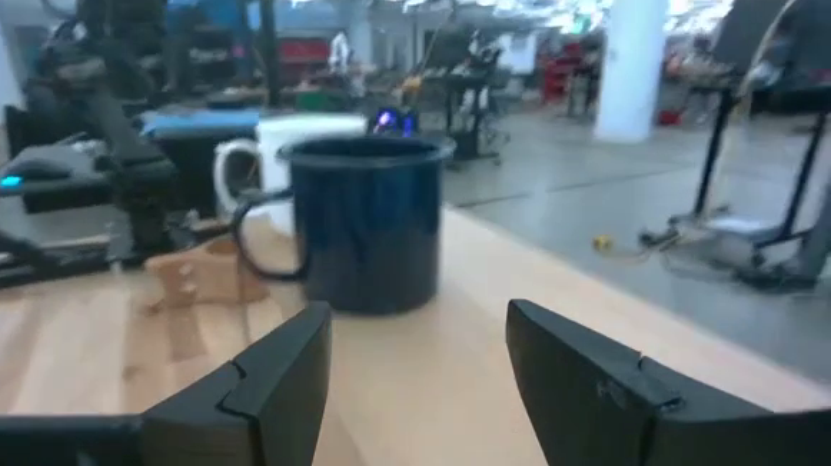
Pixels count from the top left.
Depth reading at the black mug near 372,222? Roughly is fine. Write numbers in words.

Twenty-four centimetres.

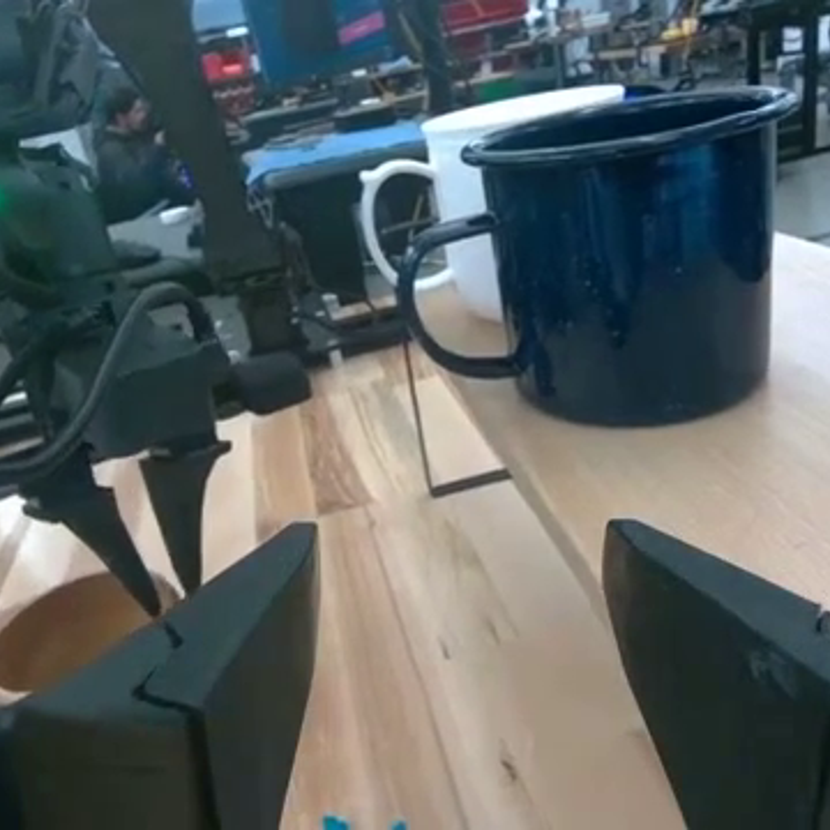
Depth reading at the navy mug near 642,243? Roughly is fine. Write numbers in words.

Twenty-one centimetres.

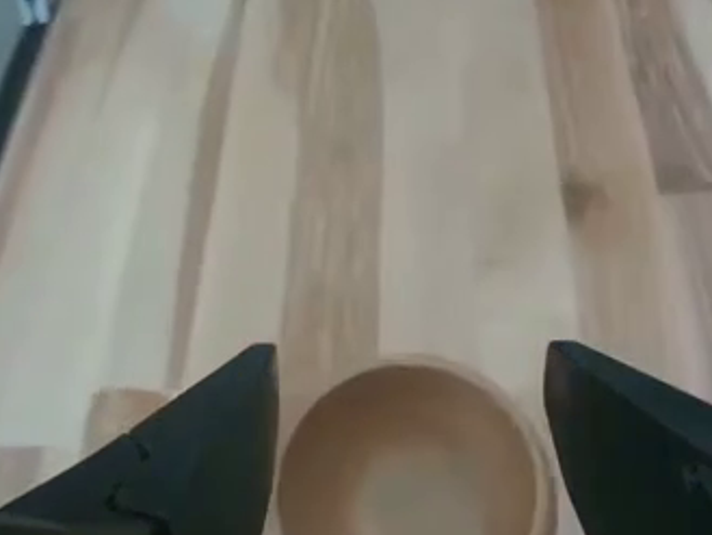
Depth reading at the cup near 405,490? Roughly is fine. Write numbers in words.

Twenty-seven centimetres.

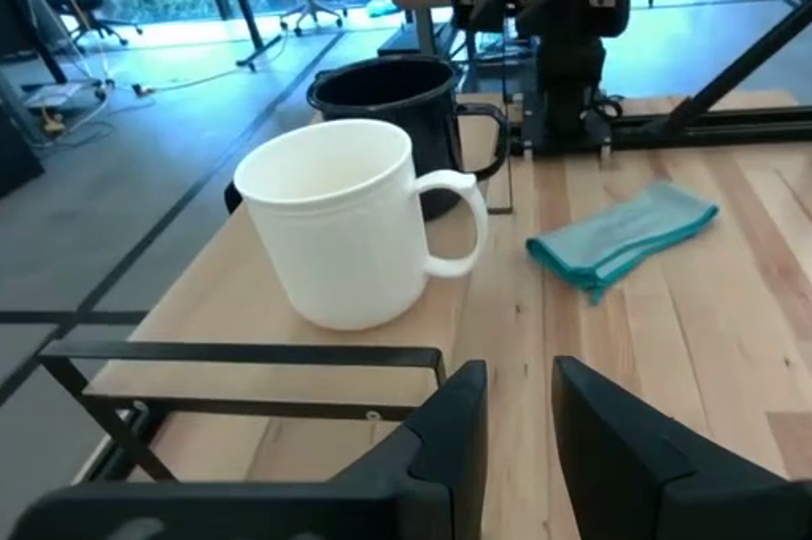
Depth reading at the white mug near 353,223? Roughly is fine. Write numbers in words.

Twenty-four centimetres.

